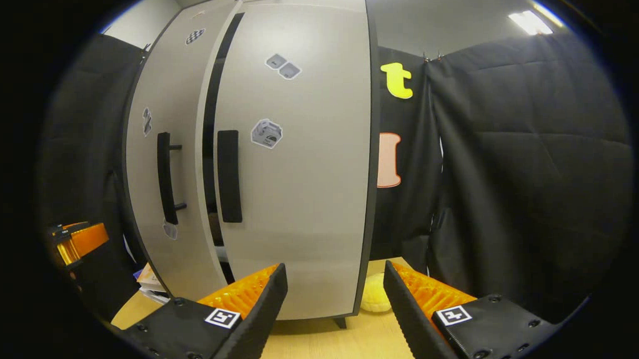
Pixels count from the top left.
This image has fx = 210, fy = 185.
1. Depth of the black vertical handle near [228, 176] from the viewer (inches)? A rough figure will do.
10
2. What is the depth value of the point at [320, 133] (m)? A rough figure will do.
0.27
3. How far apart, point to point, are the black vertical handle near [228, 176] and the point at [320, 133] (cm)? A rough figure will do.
14
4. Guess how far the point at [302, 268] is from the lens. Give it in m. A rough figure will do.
0.29
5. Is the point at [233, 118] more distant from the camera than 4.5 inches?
Yep.
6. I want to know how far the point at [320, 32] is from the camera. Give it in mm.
242
